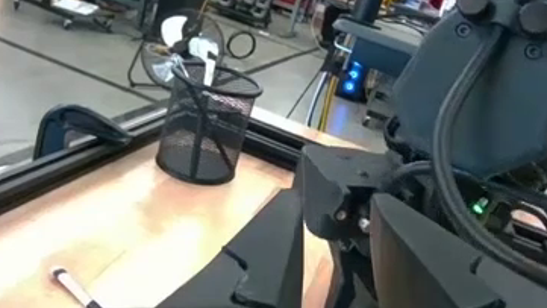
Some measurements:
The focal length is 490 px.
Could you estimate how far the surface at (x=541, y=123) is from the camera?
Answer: Around 0.194 m.
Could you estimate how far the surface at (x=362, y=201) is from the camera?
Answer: Around 0.243 m.
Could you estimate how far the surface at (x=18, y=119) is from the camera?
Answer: Around 2.361 m.
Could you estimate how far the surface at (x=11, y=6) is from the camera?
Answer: Around 4.018 m.
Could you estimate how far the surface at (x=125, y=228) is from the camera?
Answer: Around 0.387 m.
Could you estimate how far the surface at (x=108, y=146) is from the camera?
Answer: Around 0.467 m.
